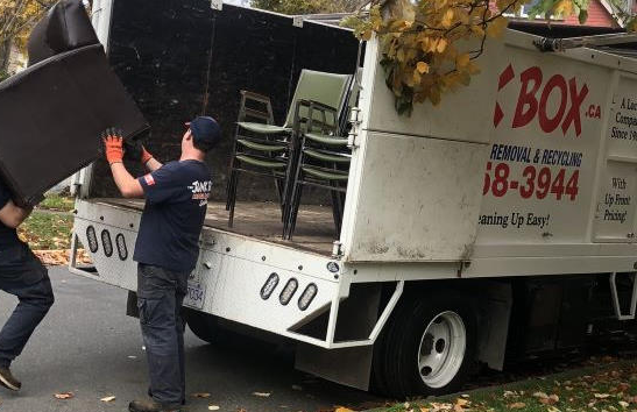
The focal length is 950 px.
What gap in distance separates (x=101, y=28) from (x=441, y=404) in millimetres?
3432

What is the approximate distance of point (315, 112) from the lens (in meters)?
7.67

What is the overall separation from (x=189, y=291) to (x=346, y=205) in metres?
1.30

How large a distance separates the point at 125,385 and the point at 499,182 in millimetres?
2869

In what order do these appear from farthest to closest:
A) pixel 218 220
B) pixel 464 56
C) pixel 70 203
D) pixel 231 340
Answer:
1. pixel 70 203
2. pixel 231 340
3. pixel 218 220
4. pixel 464 56

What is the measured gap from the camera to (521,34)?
20.9 ft

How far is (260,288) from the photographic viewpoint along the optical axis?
5799mm

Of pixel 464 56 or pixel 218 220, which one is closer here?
pixel 464 56

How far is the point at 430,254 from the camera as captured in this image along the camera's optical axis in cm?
600

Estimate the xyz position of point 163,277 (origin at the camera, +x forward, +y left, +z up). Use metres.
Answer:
(5.71, 0.92, -0.42)

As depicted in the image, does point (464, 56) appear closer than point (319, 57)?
Yes

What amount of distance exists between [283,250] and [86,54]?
5.42 feet

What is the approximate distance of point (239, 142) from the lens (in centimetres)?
686

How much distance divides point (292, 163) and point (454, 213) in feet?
3.63

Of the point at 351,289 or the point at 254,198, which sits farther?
the point at 254,198

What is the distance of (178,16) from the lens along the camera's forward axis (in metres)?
7.08

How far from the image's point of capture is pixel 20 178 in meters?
5.50

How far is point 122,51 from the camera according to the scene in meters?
6.81

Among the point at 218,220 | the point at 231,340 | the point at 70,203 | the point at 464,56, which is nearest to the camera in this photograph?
the point at 464,56

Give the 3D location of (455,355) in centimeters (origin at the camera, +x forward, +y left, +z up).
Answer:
(664, -96, -104)

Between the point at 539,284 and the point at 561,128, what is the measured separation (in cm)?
119

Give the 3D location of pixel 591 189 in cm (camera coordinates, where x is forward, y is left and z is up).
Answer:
(742, -214, 13)

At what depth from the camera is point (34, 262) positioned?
5.98 meters
